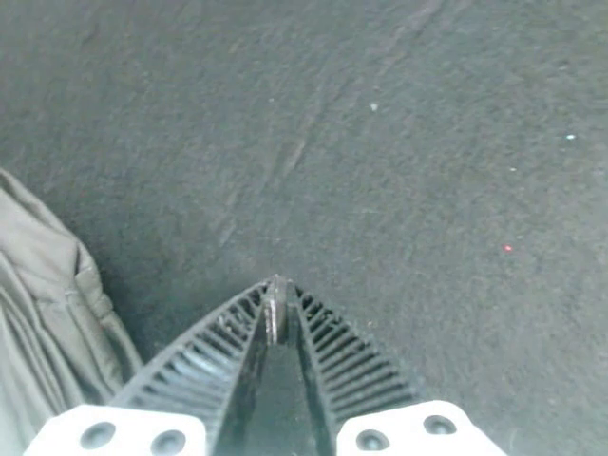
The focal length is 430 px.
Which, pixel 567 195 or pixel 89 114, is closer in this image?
pixel 567 195

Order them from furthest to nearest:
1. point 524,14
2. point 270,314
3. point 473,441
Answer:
point 524,14 > point 270,314 > point 473,441

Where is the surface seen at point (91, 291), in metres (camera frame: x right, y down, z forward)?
(-0.077, 0.022, 0.150)

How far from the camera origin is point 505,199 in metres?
0.14

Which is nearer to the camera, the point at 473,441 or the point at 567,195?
the point at 473,441

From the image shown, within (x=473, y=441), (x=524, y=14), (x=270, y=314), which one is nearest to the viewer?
(x=473, y=441)

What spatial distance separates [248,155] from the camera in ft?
0.55

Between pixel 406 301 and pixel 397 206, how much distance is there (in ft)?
0.11

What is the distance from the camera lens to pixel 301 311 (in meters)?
0.11

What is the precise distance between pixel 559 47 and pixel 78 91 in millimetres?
196

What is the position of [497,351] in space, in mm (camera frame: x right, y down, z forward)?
(59, 39, 137)

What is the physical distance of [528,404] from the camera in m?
0.13

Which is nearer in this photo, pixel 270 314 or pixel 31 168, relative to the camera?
pixel 270 314

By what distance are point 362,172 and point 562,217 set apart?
6.7cm

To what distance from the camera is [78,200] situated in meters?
0.18

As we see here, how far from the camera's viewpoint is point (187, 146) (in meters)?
0.18

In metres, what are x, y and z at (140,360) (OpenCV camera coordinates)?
(-0.060, 0.045, 0.148)

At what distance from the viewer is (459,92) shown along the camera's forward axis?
0.15m

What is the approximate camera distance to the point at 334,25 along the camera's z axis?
16.9 centimetres

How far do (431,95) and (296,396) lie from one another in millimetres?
117

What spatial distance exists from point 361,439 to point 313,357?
0.02 metres

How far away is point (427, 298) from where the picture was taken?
144 mm

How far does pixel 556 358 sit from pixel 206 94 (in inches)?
6.27
